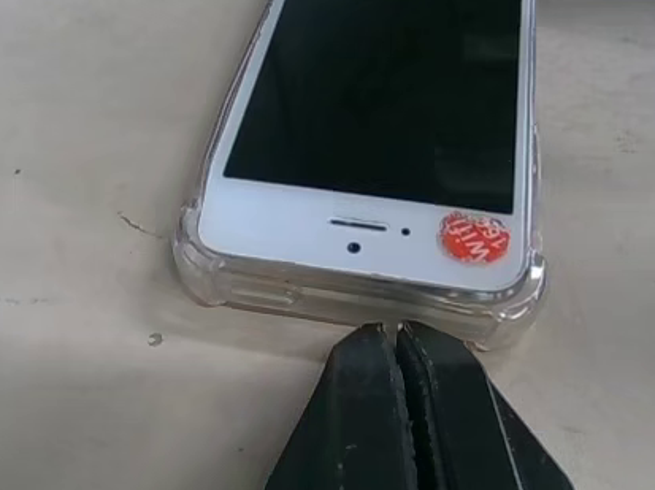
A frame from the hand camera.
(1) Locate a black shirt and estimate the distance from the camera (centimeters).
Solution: not in the image
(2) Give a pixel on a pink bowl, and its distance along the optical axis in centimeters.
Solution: can't see any pink bowl
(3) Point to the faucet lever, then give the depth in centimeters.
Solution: can't see any faucet lever
